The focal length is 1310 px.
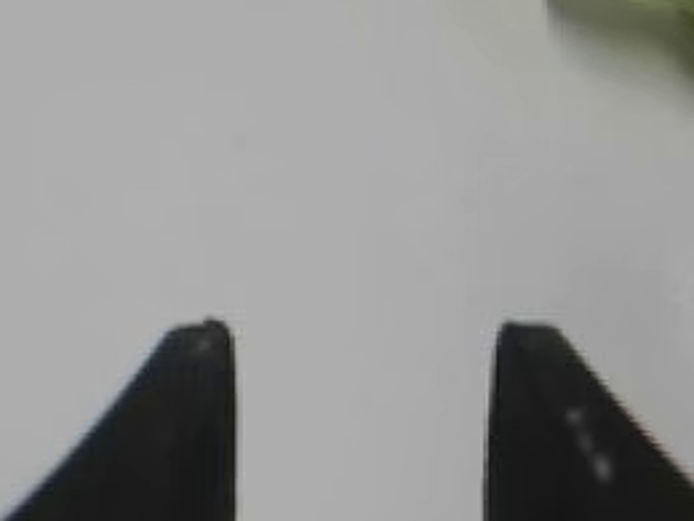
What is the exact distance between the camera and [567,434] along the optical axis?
0.10 metres

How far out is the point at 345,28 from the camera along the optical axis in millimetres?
492

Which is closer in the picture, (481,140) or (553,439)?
(553,439)

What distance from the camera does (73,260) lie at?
0.43 m

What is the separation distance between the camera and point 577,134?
0.47 m

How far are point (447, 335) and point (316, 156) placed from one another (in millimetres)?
82

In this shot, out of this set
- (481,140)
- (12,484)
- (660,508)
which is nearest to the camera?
(660,508)

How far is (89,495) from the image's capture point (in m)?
0.09

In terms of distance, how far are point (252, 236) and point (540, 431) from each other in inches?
13.38

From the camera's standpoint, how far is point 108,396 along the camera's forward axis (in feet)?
1.31

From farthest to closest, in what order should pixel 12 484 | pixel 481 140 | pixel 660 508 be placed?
pixel 481 140 → pixel 12 484 → pixel 660 508

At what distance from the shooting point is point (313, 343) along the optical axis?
1.354 ft

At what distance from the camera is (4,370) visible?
404 millimetres

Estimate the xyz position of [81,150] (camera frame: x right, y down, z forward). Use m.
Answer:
(-0.092, -0.038, 0.452)

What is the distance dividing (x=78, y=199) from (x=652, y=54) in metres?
0.22

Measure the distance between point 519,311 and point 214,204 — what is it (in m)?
0.11

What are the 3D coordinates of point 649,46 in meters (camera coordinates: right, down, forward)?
(0.115, -0.080, 0.492)

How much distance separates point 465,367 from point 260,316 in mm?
65

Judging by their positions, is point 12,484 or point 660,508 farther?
point 12,484

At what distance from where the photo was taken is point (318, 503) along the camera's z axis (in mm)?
384

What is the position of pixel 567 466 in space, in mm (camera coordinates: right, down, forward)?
(15, 14, 94)

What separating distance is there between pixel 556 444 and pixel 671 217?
363 mm
